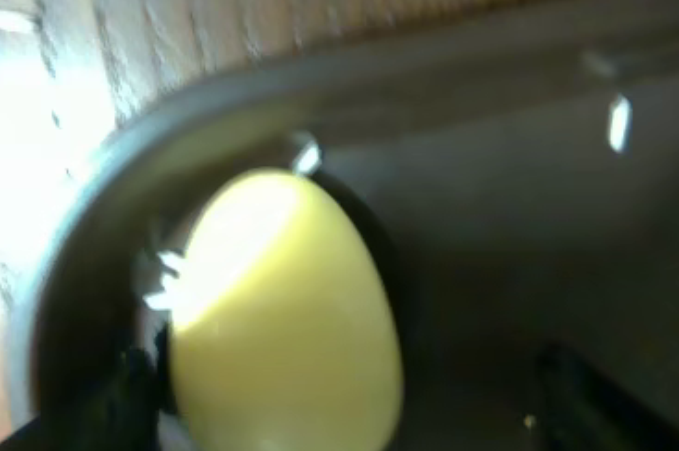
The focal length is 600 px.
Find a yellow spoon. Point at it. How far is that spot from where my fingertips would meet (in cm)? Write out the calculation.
Where the fingertips would meet: at (329, 398), depth ≈ 9.5 cm
Yellow spoon: at (285, 339), depth ≈ 8.7 cm
Ahead = object depth − fingertip depth = 8.7 − 9.5 = -0.8 cm
Right of the fingertips ≈ -0.6 cm
Down from the fingertips ≈ -1.2 cm
Straight-line distance = √(ahead² + right² + down²) = √((-0.8)² + (-0.6)² + (-1.2)²) = 1.6 cm
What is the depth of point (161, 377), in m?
0.10
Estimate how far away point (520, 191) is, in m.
0.09
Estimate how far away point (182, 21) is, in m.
0.09
